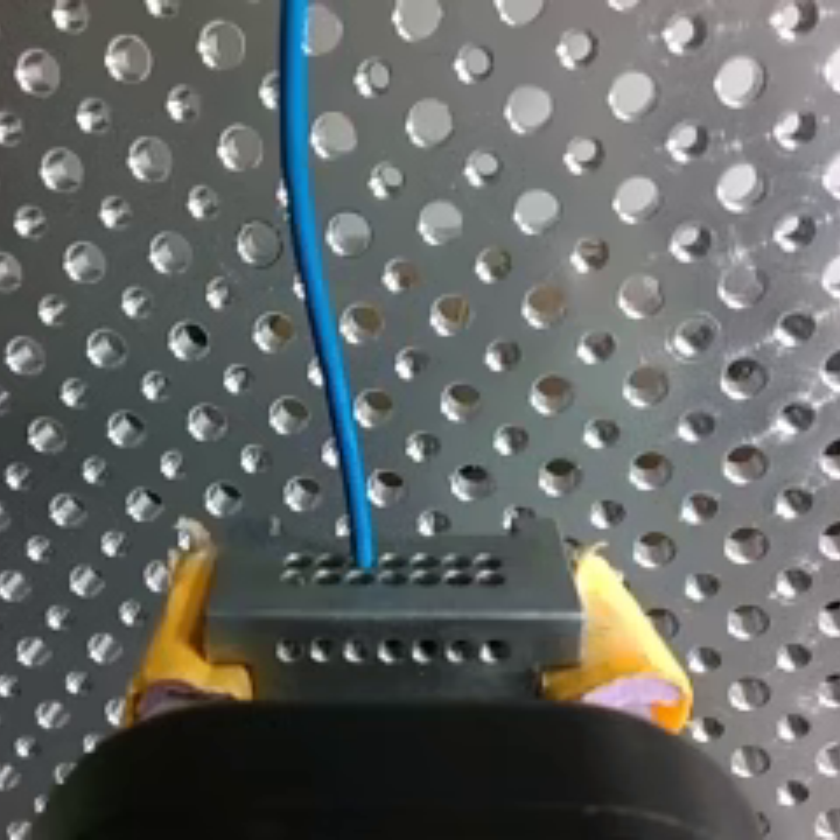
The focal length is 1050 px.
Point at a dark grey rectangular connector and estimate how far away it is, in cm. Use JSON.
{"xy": [446, 624], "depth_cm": 11.3}
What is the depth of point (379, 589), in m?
0.117
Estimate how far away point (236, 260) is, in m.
0.230
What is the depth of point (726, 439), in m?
0.231
